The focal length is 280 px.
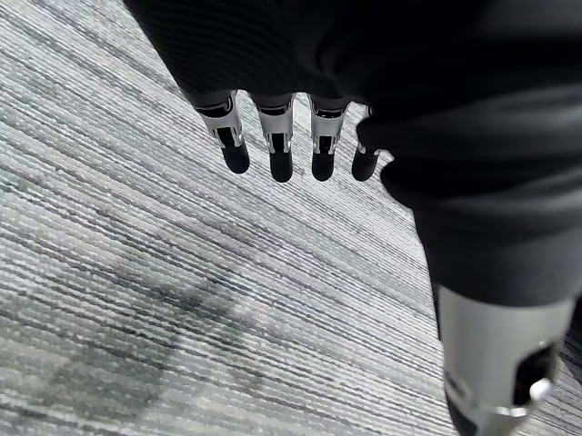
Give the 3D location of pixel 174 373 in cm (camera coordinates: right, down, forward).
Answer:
(-8.2, 9.3, 19.1)

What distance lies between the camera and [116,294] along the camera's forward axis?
19.2 centimetres

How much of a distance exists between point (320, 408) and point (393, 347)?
11.0 centimetres

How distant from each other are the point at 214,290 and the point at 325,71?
195 millimetres

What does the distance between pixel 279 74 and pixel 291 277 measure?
0.687ft

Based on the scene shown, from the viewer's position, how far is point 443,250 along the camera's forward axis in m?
0.064

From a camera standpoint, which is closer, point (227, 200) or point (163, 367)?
point (163, 367)

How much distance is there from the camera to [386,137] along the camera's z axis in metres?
0.061

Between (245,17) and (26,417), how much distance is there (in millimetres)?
215

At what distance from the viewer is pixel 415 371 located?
304 millimetres

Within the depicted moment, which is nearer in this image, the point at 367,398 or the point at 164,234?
the point at 164,234

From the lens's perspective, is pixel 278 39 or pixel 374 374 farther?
pixel 374 374

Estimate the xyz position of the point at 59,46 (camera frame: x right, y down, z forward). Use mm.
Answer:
(-204, -161, 242)

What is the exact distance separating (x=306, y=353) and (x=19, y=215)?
228 mm

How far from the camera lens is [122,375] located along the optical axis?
0.177m

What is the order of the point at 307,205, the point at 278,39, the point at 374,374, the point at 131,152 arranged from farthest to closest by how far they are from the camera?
the point at 307,205, the point at 374,374, the point at 131,152, the point at 278,39

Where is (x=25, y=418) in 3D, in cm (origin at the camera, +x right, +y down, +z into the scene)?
(-14.5, 9.8, 14.9)

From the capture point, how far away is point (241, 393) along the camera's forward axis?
0.677 feet

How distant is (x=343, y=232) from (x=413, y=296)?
0.398 feet

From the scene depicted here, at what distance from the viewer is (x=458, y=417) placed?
8.2 cm

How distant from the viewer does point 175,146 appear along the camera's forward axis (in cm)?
26.3

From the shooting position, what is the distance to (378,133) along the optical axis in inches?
2.46

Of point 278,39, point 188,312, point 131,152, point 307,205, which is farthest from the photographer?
point 307,205
